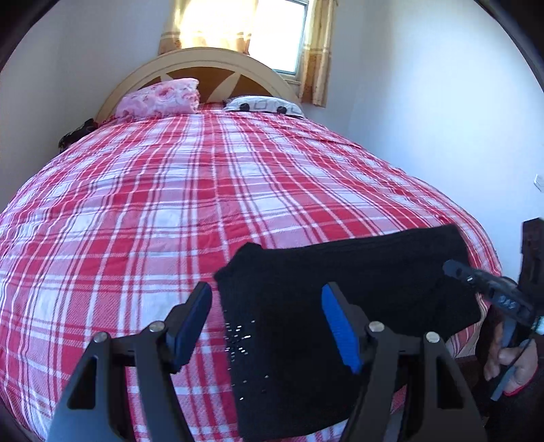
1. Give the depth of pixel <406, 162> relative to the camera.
145.2 centimetres
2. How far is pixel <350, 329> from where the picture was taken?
7.5 centimetres
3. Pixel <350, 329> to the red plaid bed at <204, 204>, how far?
30.5 centimetres
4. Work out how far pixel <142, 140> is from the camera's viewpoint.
62.6 centimetres
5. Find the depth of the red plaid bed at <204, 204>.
33.4 centimetres
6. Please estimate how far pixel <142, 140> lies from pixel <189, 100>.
61.3 centimetres
